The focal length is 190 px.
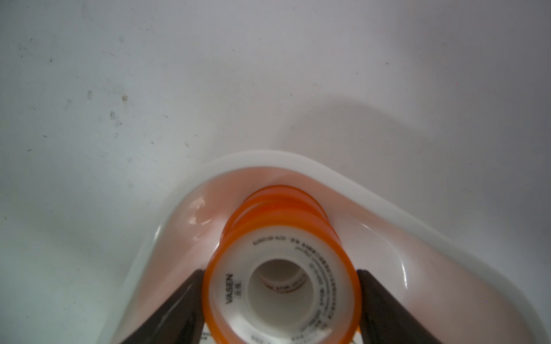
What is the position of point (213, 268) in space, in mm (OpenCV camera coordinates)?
(-26, 37, 79)

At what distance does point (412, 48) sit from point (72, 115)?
0.239 metres

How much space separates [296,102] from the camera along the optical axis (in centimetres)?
13.0

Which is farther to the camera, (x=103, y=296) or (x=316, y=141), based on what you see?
(x=103, y=296)

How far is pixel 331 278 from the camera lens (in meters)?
0.078

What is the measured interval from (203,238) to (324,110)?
120 millimetres

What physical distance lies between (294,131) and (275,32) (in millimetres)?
62

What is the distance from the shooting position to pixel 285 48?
0.128 metres

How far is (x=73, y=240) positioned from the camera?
0.488ft

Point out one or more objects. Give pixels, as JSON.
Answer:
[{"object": "storage box", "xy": [268, 158]}]

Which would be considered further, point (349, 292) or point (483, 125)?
point (483, 125)

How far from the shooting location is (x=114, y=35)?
13.4cm

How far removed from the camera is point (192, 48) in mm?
131

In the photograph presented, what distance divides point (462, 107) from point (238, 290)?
0.165m

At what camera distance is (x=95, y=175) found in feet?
0.470

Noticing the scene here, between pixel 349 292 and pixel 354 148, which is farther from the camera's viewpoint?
pixel 354 148

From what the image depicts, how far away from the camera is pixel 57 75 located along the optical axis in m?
0.139

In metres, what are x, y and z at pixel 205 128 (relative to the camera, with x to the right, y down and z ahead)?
(-0.050, -0.028, 0.135)
